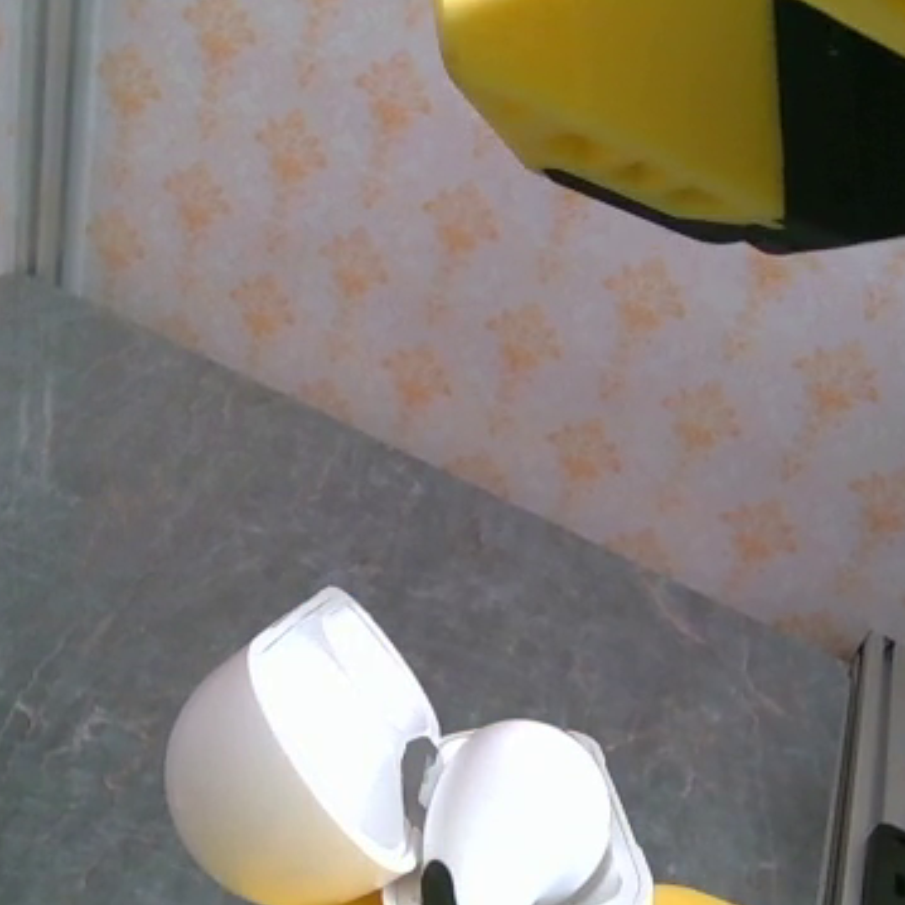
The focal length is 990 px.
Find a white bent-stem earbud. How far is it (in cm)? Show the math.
Position in the image: (520, 812)
Edges: (427, 821), (608, 830)
Size in pixels = √((608 - 427)² + (830 - 821)²) = 181 px
Real size ≈ 1.4 cm
Depth = focal length × real size / size in pixels = 990 × 1.4 / 181 = 7.7 cm
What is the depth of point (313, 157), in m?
0.717
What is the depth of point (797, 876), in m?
0.495
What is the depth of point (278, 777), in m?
0.067
